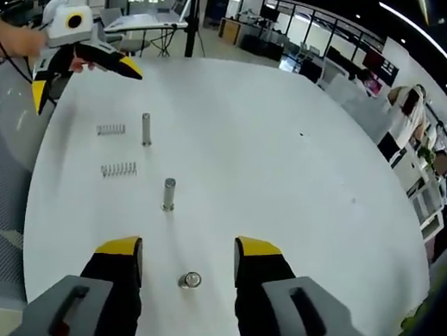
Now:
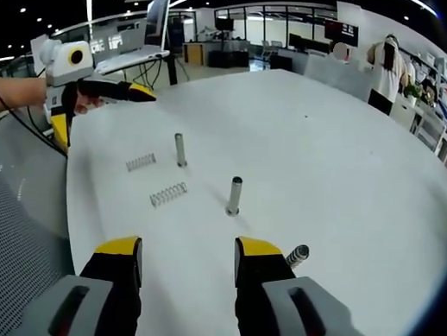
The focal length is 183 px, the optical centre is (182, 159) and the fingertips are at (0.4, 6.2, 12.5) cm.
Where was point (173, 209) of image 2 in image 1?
[117, 185]
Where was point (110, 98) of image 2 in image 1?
[101, 66]
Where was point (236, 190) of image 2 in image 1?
[169, 191]
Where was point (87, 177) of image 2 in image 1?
[65, 130]
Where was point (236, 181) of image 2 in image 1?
[169, 184]
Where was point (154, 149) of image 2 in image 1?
[127, 120]
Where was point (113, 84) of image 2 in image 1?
[106, 53]
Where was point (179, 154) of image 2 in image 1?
[144, 133]
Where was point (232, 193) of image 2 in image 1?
[165, 192]
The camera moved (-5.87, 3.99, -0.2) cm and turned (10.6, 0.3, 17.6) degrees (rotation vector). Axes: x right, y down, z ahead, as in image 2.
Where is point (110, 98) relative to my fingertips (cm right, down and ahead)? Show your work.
In image 1: (101, 66)
Lens distortion: too large to triangulate
Depth ≈ 27.6 cm
Right of the camera ≈ -11.8 cm
Down from the camera ≈ -10.1 cm
Offset = (right, down, depth) - fingertips = (-11.8, -10.1, 27.6) - (0.4, 6.2, 12.5) = (-12.2, -16.3, 15.1) cm
Is that point where the fingertips would close? no
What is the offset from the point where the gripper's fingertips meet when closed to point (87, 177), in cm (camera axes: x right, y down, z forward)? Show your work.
In image 1: (65, 130)
Lens distortion: large, but it mostly cancels out here
With the camera's turn undone = (65, 130) rotated by (-10.6, -0.3, -17.6) degrees = (65, 201)
Parallax in y = 201 - 177 = 24 px
Pixels from centre = 201 - 159 = 42 px
Depth = (focal length · move down - pixels from centre · move ahead) / parallax = (183 · 3.99 - 42 · (-0.2)) / 24 = (730.17 - (-8.4)) / 24 = 738.57 / 24 = 30.8 cm
Right of the camera ≈ -17.7 cm
Down from the camera ≈ 3.3 cm
Offset = (right, down, depth) - fingertips = (-17.7, 3.3, 30.8) - (0.4, 6.2, 12.5) = (-18.1, -2.9, 18.3) cm
Is that point where the fingertips would close? no
